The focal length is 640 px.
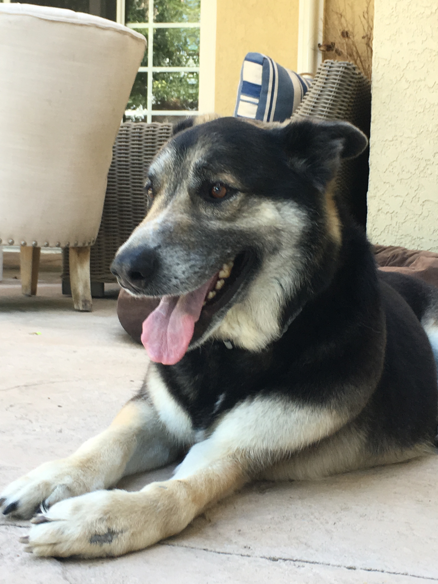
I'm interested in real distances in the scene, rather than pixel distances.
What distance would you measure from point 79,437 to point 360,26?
7.22m

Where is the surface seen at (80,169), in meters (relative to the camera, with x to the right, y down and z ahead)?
(-0.92, -0.82, 4.26)

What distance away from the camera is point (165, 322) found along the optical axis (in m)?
1.79

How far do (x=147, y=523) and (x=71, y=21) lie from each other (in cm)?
343

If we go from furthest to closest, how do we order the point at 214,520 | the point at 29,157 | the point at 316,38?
the point at 316,38 → the point at 29,157 → the point at 214,520

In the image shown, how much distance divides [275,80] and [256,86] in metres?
0.12

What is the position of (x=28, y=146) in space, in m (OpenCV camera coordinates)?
(-1.20, -0.92, 4.03)

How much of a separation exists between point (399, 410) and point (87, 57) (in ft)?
10.1

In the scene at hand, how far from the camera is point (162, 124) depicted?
5042 millimetres

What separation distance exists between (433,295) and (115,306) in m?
3.02

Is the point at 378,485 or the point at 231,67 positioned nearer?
the point at 378,485

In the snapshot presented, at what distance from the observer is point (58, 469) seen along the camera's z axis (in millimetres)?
1548

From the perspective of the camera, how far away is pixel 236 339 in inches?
71.0

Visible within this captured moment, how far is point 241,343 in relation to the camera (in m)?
1.80

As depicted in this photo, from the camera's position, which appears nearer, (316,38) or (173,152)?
(173,152)

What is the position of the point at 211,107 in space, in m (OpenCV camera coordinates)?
(-0.10, -2.47, 8.53)

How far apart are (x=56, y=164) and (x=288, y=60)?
505 centimetres

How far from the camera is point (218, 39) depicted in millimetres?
8411

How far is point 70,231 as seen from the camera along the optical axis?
433 centimetres

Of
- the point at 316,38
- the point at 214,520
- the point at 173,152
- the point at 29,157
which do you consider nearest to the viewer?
the point at 214,520

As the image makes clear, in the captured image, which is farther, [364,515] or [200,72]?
[200,72]

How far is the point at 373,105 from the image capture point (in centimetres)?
438

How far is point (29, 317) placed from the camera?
14.4 ft
